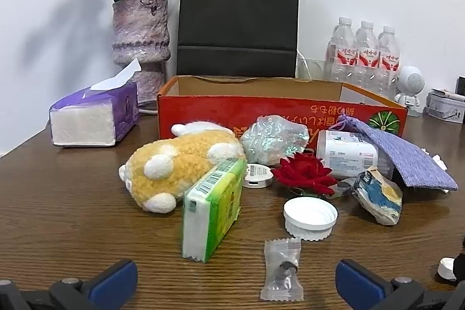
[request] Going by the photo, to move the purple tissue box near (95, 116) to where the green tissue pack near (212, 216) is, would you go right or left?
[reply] right
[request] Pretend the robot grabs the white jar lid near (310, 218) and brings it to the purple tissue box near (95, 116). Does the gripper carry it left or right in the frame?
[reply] left
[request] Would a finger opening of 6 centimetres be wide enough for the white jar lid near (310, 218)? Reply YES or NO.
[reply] YES
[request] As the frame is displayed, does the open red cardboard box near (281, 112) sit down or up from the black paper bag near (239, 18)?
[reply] down
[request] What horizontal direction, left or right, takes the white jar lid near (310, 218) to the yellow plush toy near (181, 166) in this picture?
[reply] left
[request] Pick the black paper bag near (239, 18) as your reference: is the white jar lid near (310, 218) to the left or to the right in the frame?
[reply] right
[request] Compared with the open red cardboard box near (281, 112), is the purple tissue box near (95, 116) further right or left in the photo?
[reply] left
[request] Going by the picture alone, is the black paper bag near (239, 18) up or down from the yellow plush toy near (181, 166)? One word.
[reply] up
